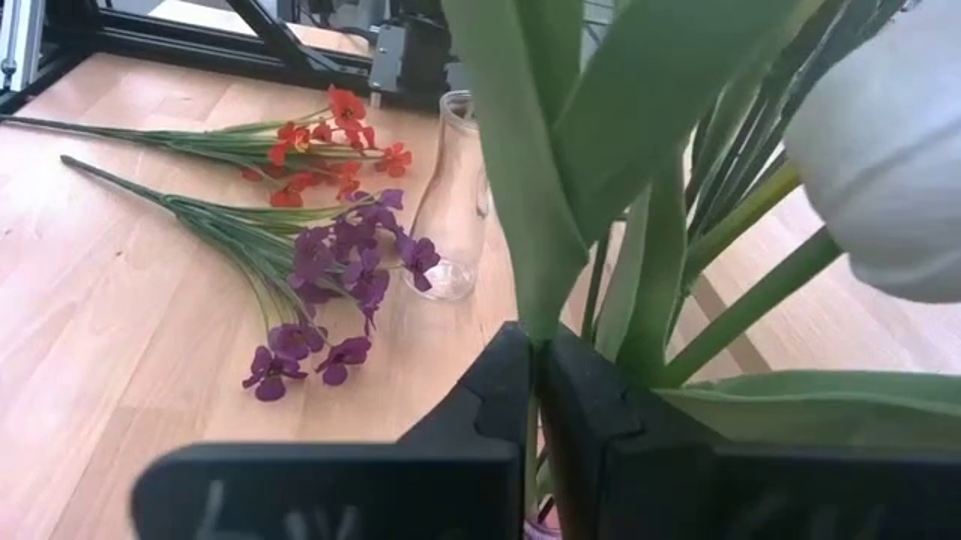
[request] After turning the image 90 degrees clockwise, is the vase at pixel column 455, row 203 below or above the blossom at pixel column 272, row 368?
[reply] Below
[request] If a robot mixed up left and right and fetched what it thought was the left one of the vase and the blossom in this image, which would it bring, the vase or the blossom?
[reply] The vase
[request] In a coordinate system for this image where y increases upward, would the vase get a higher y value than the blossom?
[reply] Yes
